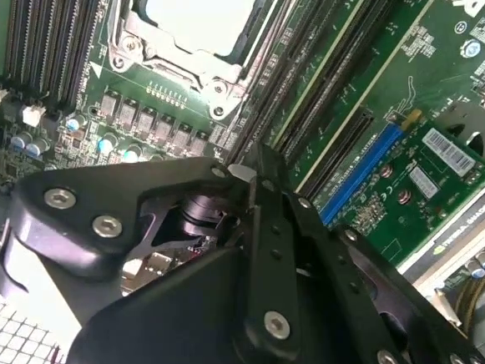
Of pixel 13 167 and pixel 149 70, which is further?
pixel 13 167

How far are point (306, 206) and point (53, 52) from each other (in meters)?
0.145

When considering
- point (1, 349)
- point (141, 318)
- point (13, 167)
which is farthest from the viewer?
point (13, 167)

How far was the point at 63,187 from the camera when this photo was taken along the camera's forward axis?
0.076m

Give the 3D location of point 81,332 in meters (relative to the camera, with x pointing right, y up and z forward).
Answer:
(-0.027, -0.025, 0.055)

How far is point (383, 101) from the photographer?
0.169 m

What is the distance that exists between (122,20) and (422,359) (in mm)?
174

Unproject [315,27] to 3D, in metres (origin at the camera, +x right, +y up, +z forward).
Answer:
(0.034, 0.071, 0.152)

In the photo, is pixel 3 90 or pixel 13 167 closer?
pixel 3 90

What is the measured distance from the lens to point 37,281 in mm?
69

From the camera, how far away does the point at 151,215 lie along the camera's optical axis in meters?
0.099

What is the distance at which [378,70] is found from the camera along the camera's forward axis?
135 millimetres

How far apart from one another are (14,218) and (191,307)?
0.042 metres

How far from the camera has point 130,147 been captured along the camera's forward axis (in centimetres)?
18.7

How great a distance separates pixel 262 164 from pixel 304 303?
0.071 m

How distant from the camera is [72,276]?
6.9cm

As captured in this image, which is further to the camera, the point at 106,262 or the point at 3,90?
the point at 3,90

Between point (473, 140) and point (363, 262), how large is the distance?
0.222ft

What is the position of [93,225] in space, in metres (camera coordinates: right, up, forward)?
(-0.032, -0.009, 0.070)

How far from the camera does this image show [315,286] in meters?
0.092

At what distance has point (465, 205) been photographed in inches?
4.62

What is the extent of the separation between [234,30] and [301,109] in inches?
2.01

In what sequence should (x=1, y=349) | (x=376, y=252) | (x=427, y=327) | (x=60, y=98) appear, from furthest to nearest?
(x=60, y=98), (x=1, y=349), (x=376, y=252), (x=427, y=327)
